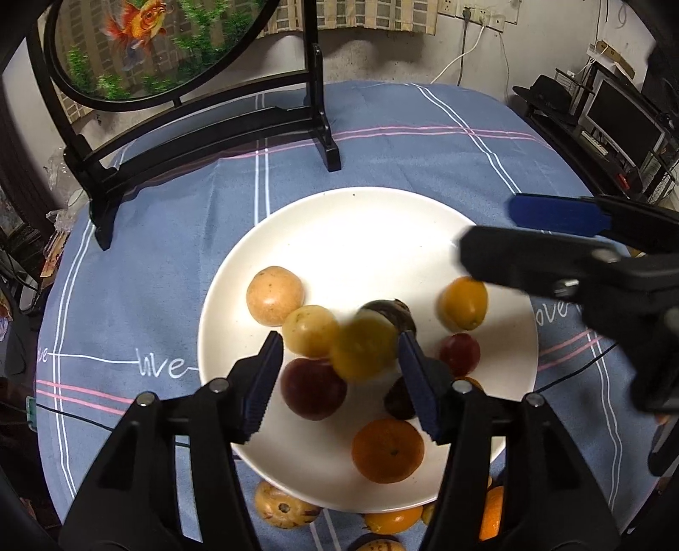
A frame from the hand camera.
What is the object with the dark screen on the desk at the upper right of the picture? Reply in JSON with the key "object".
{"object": "computer monitor"}
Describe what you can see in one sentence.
A black gripper is holding a blurred yellowish fruit over a white plate of assorted fruit, on a table with a blue cloth and a goldfish picture in a black stand.
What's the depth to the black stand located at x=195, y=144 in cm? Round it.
Roughly 28cm from the viewpoint.
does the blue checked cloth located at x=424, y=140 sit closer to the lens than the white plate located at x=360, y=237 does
no
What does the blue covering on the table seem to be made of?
Fabric
